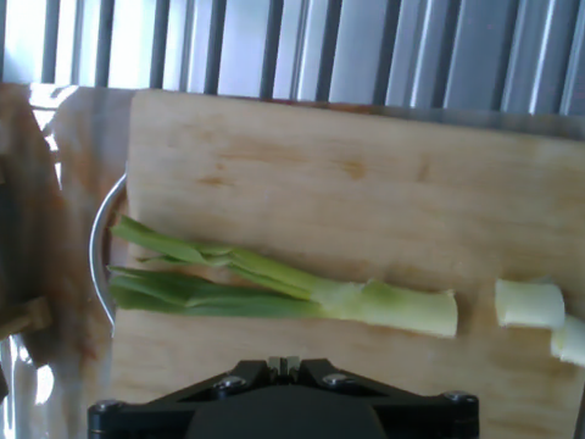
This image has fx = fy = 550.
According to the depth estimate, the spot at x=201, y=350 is 0.40 metres from the camera.
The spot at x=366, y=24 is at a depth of 0.38 metres.
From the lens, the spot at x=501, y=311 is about 0.37 metres away.
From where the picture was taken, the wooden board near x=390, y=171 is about 0.37 metres away.
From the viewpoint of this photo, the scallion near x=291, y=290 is 0.38 metres away.
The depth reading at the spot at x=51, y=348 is 0.43 metres.
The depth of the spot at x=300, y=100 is 0.39 metres.
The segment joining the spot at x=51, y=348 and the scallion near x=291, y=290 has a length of 0.20 metres.
